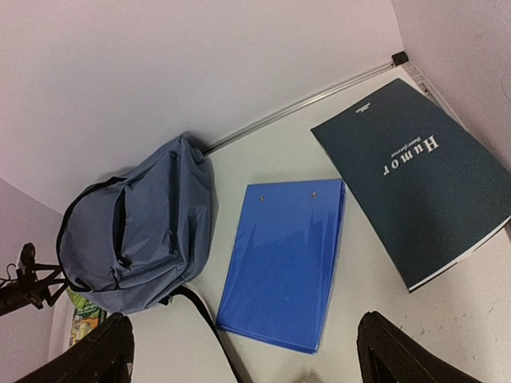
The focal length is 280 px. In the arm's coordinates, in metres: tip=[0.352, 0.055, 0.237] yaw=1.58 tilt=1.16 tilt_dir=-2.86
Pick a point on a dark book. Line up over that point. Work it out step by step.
Dark book: at (415, 183)
Where the gripper would land: (363, 343)
Offset right in the image: about 0.101 m
Offset up in the image: about 0.155 m
Image right, in the arm's axes = (cos(yaw), sin(yaw)) = (cos(1.58), sin(1.58)) = (-0.009, 1.000)
Image up, in the arm's axes = (-sin(yaw), cos(yaw)) = (-1.000, -0.009)
Move = offset right * image right + offset up * image up = 0.101 * (-0.009, 1.000) + 0.155 * (-1.000, -0.009) = (-0.156, 0.100) m
Goal = tip + move = (0.352, 0.055) + (-0.156, 0.100) = (0.196, 0.155) m
Length of the move = sqrt((-0.156)^2 + 0.100^2) = 0.185 m
Lined up before the move (within 0.02 m)? 0.185 >= 0.02, so no
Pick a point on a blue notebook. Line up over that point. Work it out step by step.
Blue notebook: at (283, 263)
Where the gripper would land: (363, 343)
Offset right in the image: about -0.089 m
Offset up in the image: about 0.118 m
Image right, in the arm's axes = (cos(yaw), sin(yaw)) = (cos(1.58), sin(1.58)) = (-0.009, 1.000)
Image up, in the arm's axes = (-sin(yaw), cos(yaw)) = (-1.000, -0.009)
Move = offset right * image right + offset up * image up = -0.089 * (-0.009, 1.000) + 0.118 * (-1.000, -0.009) = (-0.117, -0.090) m
Goal = tip + move = (0.352, 0.055) + (-0.117, -0.090) = (0.235, -0.035) m
Length of the move = sqrt((-0.117)^2 + (-0.090)^2) = 0.148 m
Lined up before the move (within 0.02 m)? 0.148 >= 0.02, so no
